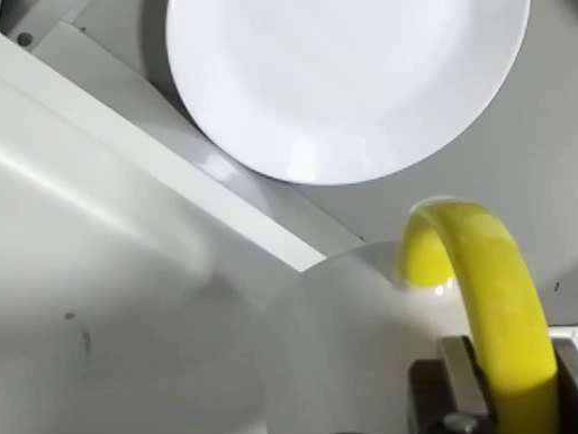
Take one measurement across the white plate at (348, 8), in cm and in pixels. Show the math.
True span ~ 18.8 cm
Opposite edges: (166, 38), (521, 38)
Span in pixels = 521 - 166 = 355 px
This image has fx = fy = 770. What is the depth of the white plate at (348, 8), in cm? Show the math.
Distance from the camera = focal length * true span / span in pixels = 770 * 18.8 / 355 = 40.8 cm
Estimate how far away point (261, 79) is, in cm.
41.1
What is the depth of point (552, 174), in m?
0.53
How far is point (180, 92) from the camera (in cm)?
39.2
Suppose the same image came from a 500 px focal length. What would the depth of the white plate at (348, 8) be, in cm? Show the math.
Distance from the camera = focal length * true span / span in pixels = 500 * 18.8 / 355 = 26.5 cm
